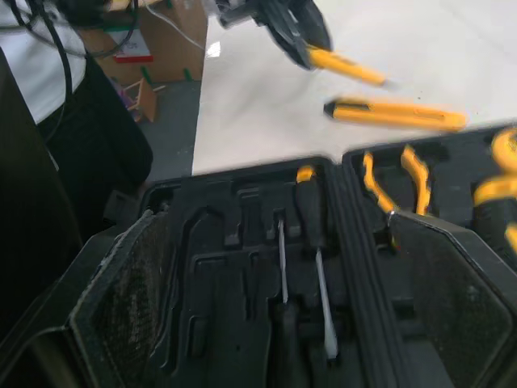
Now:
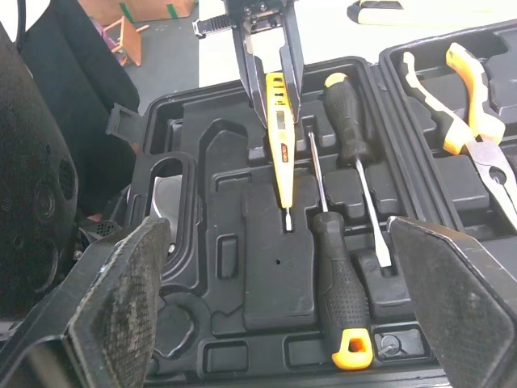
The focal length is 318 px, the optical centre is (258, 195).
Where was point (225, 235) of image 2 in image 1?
[198, 315]
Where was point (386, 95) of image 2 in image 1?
[345, 195]
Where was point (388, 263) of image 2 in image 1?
[335, 354]
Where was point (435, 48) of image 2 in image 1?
[390, 152]
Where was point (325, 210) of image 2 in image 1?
[285, 299]
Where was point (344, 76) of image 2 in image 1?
[311, 175]
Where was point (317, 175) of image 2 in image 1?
[281, 264]
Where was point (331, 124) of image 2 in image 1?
[298, 217]
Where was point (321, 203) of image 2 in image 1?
[282, 292]
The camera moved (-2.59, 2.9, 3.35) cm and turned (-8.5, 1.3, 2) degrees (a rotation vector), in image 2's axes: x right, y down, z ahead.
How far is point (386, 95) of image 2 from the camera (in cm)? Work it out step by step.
Same point in image 1: (345, 195)
Lens distortion: small
Without the rotation = (345, 195) rotated by (8.5, -1.3, -2) degrees = (337, 145)
Parallax in y = 145 - 95 = 50 px
Pixels from centre = 145 - 195 = -50 px
Depth = (focal length · move down - pixels from centre · move ahead) / parallax = (318 · 2.9 - (-50) · 3.35) / 50 = (922.2 - (-167.5)) / 50 = 1089.7 / 50 = 21.8 cm
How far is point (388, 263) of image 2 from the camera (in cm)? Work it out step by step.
Same point in image 1: (335, 354)
Lens distortion: small
Without the rotation = (335, 354) rotated by (8.5, -1.3, -2) degrees = (327, 296)
Parallax in x = 327 - 388 = -61 px
Pixels from centre = 327 - 258 = 69 px
Depth = (focal length · move right - pixels from centre · move ahead) / parallax = (318 · (-2.59) - 69 · 3.35) / (-61) = (-823.62 - 231.15) / (-61) = -1054.77 / (-61) = 17.3 cm
